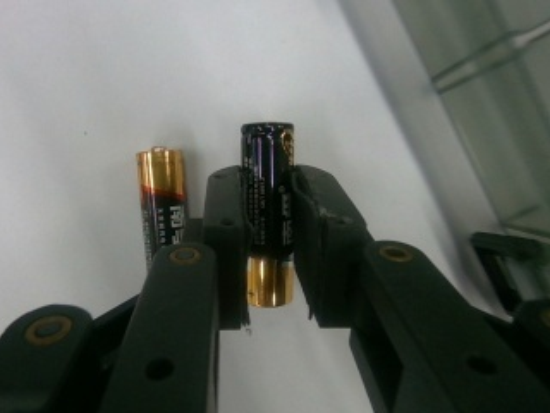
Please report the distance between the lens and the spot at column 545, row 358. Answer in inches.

Maybe 2.2 in.

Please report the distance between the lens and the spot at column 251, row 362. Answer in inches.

Maybe 5.0 in.

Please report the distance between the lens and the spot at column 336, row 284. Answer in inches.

Maybe 3.1 in.

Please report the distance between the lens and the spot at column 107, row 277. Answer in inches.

Maybe 4.9 in.

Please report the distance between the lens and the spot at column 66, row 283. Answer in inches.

Maybe 4.9 in.

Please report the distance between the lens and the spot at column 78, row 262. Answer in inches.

Maybe 4.9 in.

